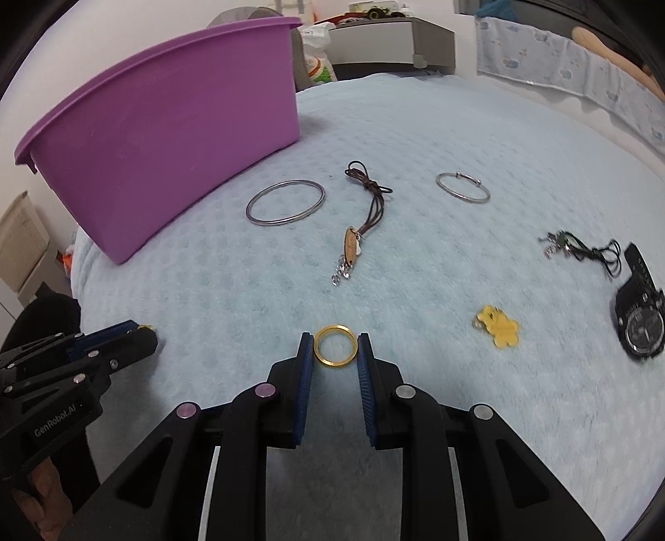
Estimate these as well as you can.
Query: Distance of point (173, 310) from camera < 0.08 m? Answer yes or no.
Result: no
Query: Distance of point (535, 215) from camera < 0.1 m? Answer yes or no.
Result: no
Query: Distance of point (208, 153) from camera < 0.11 m? Answer yes or no.
Result: no
Query: Distance of point (196, 357) from camera < 0.1 m? Answer yes or no.
Result: no
Query: Distance of point (552, 296) from camera < 0.2 m? Answer yes or no.
Result: yes
